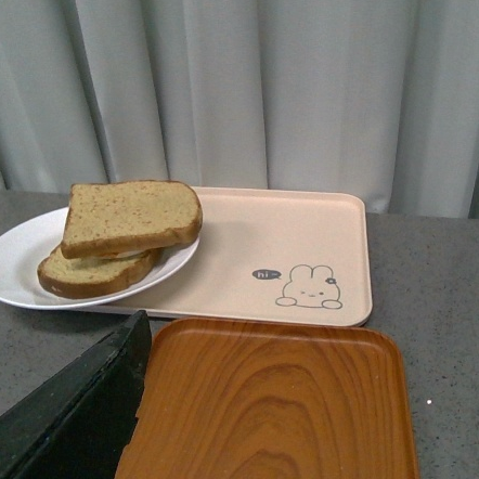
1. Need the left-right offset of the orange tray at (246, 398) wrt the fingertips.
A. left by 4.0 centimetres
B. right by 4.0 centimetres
A. left by 4.0 centimetres
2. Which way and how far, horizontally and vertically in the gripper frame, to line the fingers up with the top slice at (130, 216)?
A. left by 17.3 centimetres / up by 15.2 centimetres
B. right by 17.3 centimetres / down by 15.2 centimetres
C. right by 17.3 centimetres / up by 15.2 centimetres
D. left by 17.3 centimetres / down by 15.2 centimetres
D. left by 17.3 centimetres / down by 15.2 centimetres
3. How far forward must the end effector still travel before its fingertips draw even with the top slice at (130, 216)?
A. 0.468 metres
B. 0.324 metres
B. 0.324 metres
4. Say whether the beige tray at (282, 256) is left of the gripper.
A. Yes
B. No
A. Yes
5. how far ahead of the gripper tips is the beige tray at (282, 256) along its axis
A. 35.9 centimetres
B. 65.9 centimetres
A. 35.9 centimetres
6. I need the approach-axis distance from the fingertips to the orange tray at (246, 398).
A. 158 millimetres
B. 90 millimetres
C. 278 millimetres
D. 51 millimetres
A. 158 millimetres
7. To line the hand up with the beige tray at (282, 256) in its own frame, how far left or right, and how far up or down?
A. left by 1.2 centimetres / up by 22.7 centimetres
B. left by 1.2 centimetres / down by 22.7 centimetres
B. left by 1.2 centimetres / down by 22.7 centimetres
